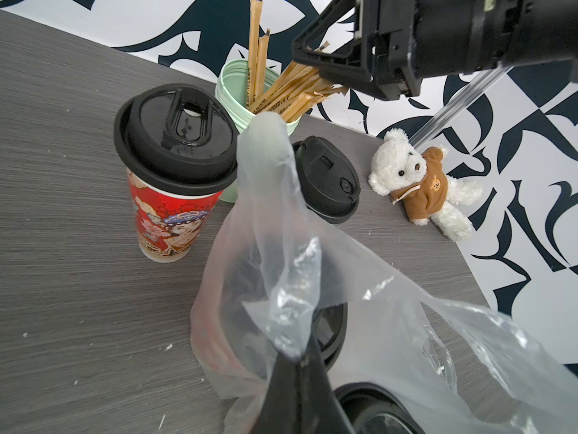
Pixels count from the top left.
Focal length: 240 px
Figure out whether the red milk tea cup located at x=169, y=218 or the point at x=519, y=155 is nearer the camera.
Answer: red milk tea cup located at x=169, y=218
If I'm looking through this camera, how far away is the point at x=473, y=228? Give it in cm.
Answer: 68.4
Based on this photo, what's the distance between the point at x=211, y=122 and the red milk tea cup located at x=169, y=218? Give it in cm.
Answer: 7.9
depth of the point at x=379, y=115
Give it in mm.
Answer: 697
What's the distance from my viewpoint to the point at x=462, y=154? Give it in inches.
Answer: 28.2
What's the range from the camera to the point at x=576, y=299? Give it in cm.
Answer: 50.8
